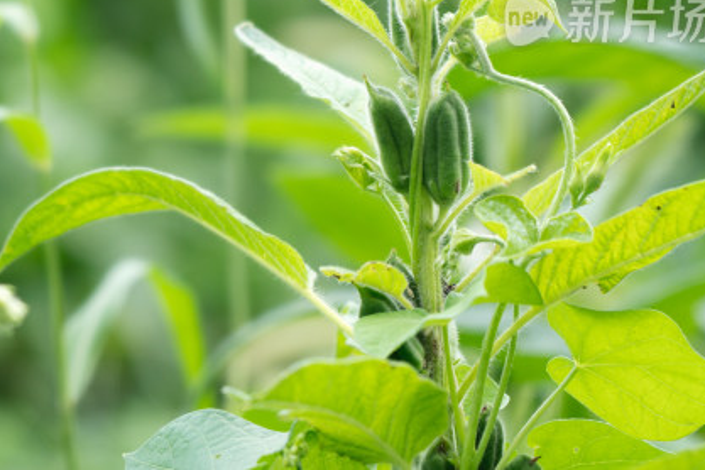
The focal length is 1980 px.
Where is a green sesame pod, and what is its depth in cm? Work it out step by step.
Position in the image: (445, 149)
Edge pixels: (443, 205), (448, 92)
Apparent size = √((448 - 443)² + (205 - 92)²) = 113 px
Physical size ≈ 2.4 cm
Distance = focal length · physical size / apparent size = 1980 · 2.4 / 113 = 42.1 cm
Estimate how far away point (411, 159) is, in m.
0.421
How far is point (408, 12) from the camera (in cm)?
41.8
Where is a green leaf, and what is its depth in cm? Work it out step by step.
Position in the image: (147, 198)
Edge pixels: (32, 205), (300, 256)
Apparent size = √((300 - 32)² + (256 - 205)²) = 273 px
Physical size ≈ 5.9 cm
Distance = focal length · physical size / apparent size = 1980 · 5.9 / 273 = 42.8 cm
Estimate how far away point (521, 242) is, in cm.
40.7
